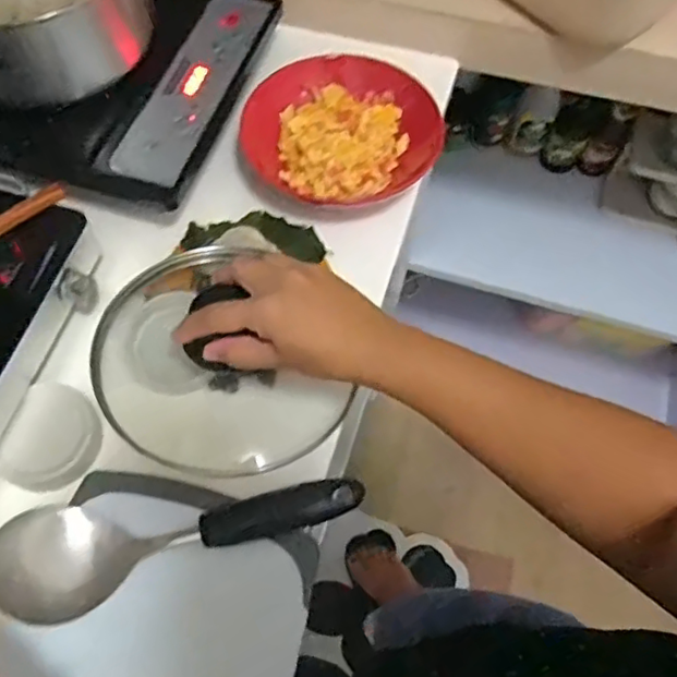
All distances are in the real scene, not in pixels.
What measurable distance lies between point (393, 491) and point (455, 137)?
26.85 inches

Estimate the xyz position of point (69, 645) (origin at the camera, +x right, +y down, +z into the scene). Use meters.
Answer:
(-0.179, 0.204, 0.416)

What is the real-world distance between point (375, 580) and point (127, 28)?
102.2 centimetres

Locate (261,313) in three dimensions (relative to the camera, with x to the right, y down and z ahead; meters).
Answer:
(-0.049, -0.015, 0.414)

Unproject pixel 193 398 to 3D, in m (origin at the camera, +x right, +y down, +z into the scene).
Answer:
(-0.120, 0.050, 0.534)

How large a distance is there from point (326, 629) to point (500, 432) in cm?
98.1

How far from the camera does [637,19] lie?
2.145ft

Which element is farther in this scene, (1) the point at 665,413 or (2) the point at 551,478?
(1) the point at 665,413

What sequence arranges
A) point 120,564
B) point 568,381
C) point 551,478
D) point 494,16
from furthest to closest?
point 568,381, point 494,16, point 120,564, point 551,478

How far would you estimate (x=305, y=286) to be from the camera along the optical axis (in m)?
0.418

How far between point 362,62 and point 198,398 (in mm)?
344

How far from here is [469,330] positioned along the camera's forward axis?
1.443m

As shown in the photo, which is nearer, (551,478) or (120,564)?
(551,478)

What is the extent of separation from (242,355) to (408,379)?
11.1 centimetres

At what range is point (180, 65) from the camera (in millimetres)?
610

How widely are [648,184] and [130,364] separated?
0.893 meters

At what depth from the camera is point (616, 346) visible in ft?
4.448

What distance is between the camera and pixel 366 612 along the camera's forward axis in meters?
1.231

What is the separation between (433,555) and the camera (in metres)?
1.313

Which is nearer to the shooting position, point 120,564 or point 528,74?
point 120,564

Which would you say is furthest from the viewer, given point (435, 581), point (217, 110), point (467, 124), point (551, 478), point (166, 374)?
point (435, 581)

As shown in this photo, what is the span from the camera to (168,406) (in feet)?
1.733

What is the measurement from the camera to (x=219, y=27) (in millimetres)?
642
